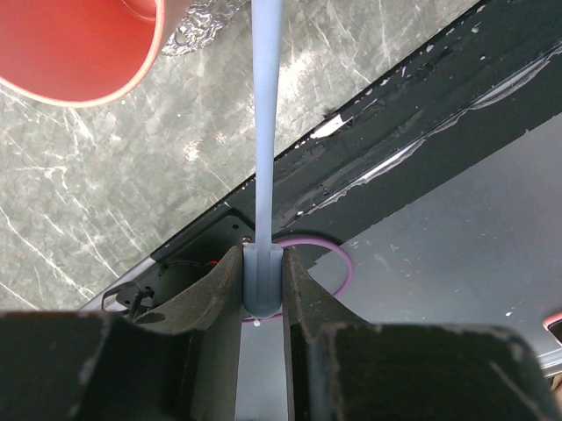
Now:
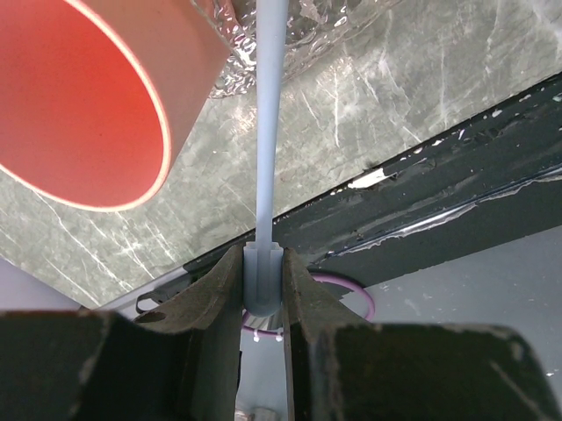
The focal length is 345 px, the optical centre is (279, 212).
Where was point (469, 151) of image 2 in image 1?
[412, 87]
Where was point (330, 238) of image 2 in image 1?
[298, 196]
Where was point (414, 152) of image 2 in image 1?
[366, 93]
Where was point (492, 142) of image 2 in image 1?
[429, 77]
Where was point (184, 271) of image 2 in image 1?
[153, 261]
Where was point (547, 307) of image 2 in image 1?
[496, 240]
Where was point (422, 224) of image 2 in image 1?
[381, 168]
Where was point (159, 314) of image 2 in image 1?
on the gripper
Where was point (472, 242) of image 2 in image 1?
[426, 180]
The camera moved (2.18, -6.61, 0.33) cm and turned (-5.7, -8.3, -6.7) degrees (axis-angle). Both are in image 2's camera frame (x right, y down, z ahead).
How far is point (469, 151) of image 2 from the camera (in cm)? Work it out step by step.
Match in image 1: (412, 87)
Lens distortion: small
Corrected for the turn = (412, 87) rotated by (5.7, 8.3, 6.7) degrees = (498, 57)
Disparity in y = 57 - 151 = -94 px
Pixels from centre = 57 - 212 = -155 px
Depth = (focal length * move down - pixels from centre * move ahead) / disparity = (345 * (-6.61) - (-155) * 0.33) / (-94) = (-2280.45 - (-51.15)) / (-94) = -2229.3 / (-94) = 23.7 cm
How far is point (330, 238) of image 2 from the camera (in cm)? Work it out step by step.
Match in image 1: (298, 196)
Lens distortion: small
Corrected for the turn = (298, 196) rotated by (5.7, 8.3, 6.7) degrees = (353, 166)
Disparity in y = 166 - 238 = -72 px
Pixels from centre = 166 - 212 = -46 px
Depth = (focal length * move down - pixels from centre * move ahead) / disparity = (345 * (-6.61) - (-46) * 0.33) / (-72) = (-2280.45 - (-15.18)) / (-72) = -2265.27 / (-72) = 31.5 cm
